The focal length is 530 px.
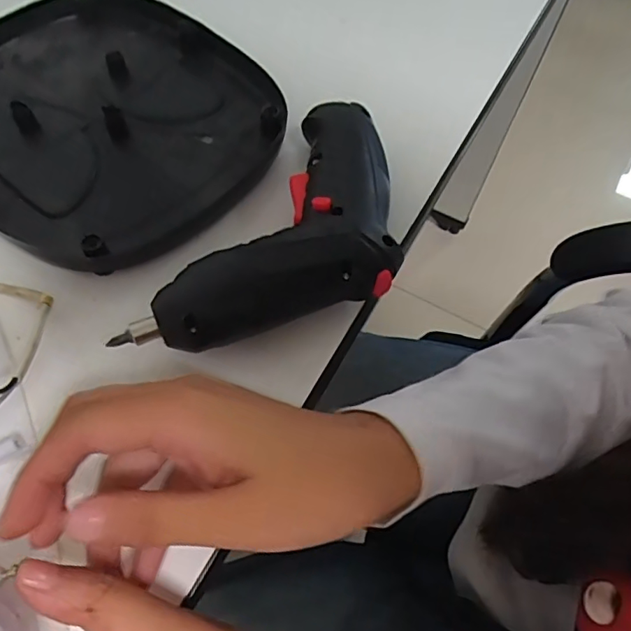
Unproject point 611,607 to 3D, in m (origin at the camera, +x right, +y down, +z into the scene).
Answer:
(0.125, 0.123, 0.232)

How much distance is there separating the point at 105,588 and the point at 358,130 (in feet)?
0.801

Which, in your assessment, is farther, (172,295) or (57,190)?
(57,190)

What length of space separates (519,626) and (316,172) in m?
0.266

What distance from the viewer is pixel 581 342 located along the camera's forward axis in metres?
0.274

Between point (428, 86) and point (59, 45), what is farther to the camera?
point (428, 86)

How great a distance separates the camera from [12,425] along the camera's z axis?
232mm

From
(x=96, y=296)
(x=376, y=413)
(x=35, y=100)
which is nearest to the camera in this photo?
(x=376, y=413)

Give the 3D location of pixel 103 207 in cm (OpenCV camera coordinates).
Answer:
(-11.9, -6.1, 28.8)

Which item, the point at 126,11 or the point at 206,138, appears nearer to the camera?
the point at 206,138

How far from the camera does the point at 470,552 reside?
341mm

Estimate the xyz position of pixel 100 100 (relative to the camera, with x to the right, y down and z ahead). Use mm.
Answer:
(-137, -138, 329)

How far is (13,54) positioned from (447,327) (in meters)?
0.955

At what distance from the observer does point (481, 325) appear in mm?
1147

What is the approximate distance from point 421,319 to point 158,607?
3.249 feet

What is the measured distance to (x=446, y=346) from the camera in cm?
52.4

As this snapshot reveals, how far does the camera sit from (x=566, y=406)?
9.75 inches

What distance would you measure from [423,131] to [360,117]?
125.2cm

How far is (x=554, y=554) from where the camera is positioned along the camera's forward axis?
281 millimetres

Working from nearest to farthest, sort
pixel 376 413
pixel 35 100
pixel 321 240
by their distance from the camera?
pixel 376 413, pixel 321 240, pixel 35 100

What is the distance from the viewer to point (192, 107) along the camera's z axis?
33.4cm

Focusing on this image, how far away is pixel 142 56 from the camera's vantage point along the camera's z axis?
1.151 ft

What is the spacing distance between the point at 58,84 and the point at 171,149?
0.103 m
